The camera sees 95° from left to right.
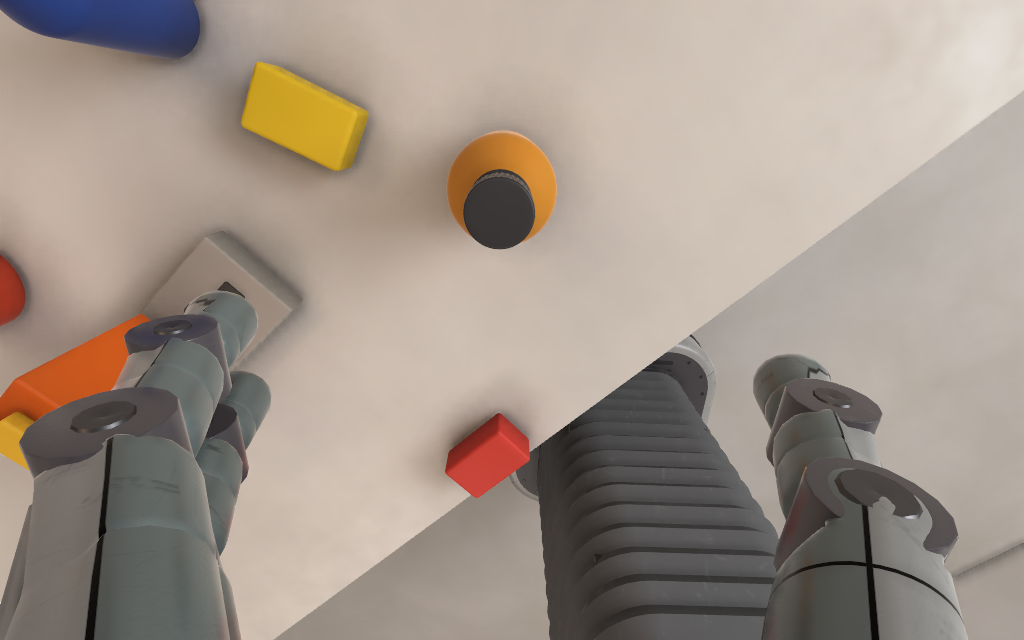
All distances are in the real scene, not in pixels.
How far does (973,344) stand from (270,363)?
68.88 inches

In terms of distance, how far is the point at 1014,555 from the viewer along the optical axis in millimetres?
1593

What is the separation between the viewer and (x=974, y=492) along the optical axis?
1.51 m

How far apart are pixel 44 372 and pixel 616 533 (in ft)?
1.92

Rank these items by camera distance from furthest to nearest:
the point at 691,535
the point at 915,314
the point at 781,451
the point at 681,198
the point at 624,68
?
the point at 915,314
the point at 691,535
the point at 681,198
the point at 624,68
the point at 781,451

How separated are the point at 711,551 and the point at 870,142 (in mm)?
498

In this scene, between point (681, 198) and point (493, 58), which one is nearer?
point (493, 58)

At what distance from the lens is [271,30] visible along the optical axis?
0.910ft

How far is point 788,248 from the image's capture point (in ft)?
1.08

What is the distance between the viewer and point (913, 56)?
0.932ft

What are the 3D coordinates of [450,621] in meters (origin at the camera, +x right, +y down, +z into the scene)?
(-0.228, 1.119, 1.742)

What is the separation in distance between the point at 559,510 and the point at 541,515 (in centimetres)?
28.9

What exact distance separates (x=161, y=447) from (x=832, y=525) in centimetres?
9.6

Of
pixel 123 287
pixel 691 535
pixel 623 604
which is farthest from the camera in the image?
pixel 691 535

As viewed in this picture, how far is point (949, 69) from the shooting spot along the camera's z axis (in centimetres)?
28.7

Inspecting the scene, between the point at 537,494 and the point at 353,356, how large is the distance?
0.93m

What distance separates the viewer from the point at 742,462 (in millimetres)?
1463

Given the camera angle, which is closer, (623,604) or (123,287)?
(123,287)

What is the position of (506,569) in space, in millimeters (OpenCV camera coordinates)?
(-19, 871, 1639)

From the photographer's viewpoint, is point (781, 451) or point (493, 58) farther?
point (493, 58)

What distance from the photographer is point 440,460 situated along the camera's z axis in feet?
1.31

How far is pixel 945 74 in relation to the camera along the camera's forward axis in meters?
0.29

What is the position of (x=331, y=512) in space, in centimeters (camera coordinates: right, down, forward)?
(-16.2, 17.3, 42.2)
